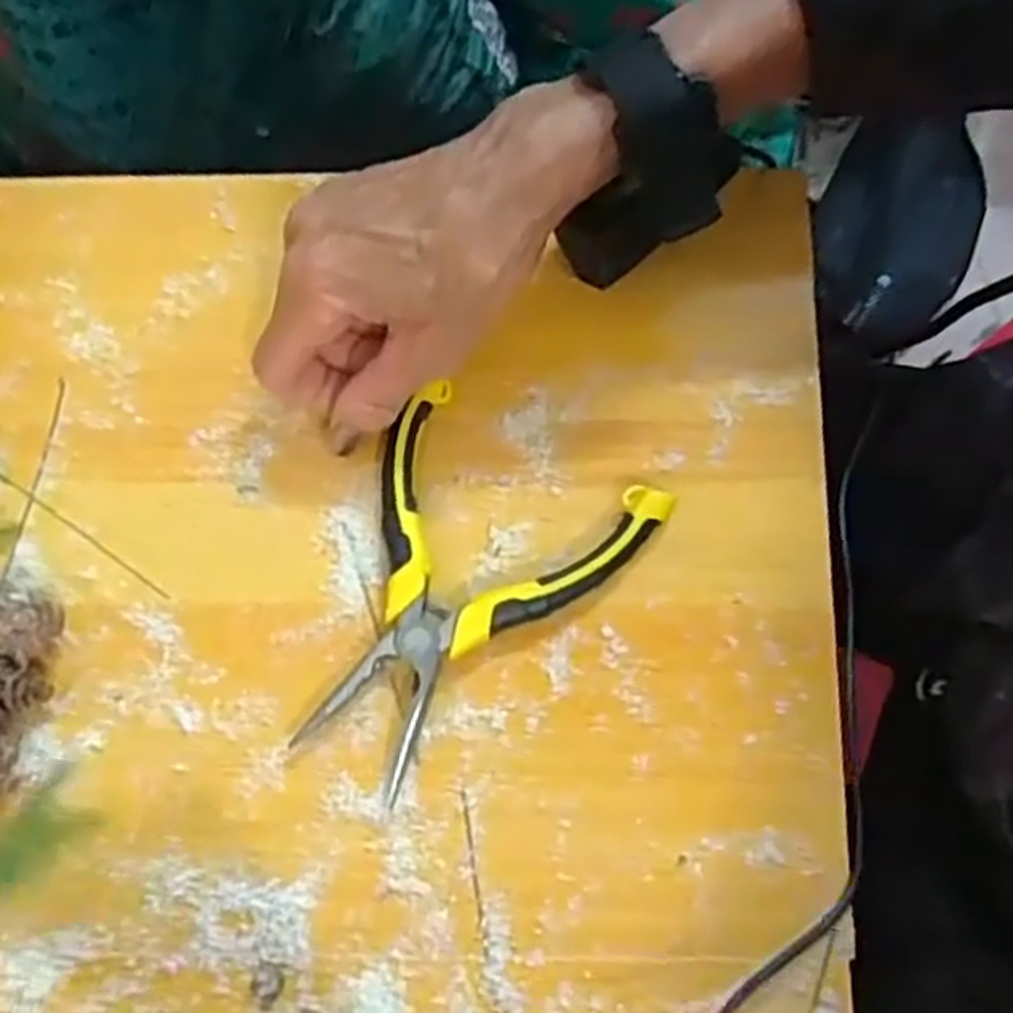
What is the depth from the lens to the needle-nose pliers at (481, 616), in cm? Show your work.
Edges: (290, 748), (672, 496)
True size across the view ≈ 16.6 cm
Size in the image = sqrt((672 - 290)^2 + (748 - 496)^2) = 458 px
Focal length ≈ 1020 px
Depth = focal length * true size / size in the image = 1020 * 16.6 / 458 = 37.0 cm
